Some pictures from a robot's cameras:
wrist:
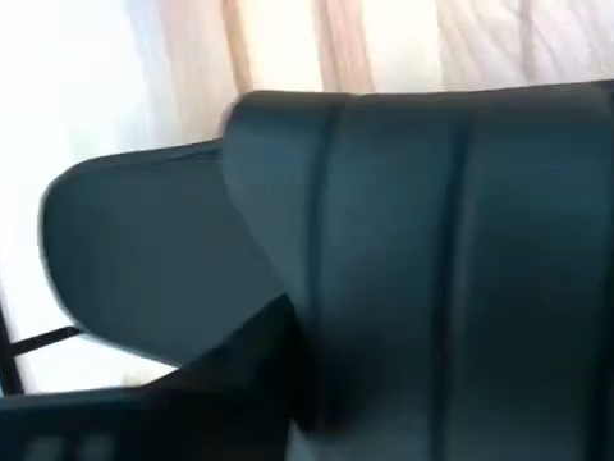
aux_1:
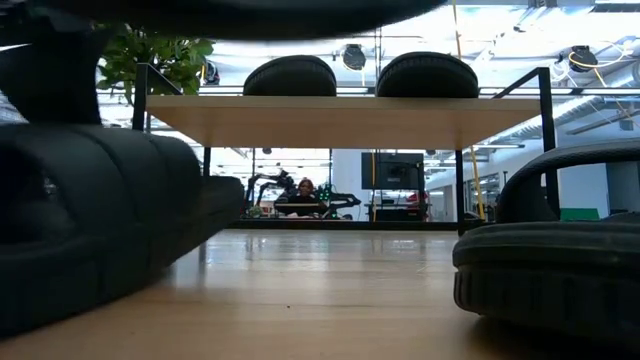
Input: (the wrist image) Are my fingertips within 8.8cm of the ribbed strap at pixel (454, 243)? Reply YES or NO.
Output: YES
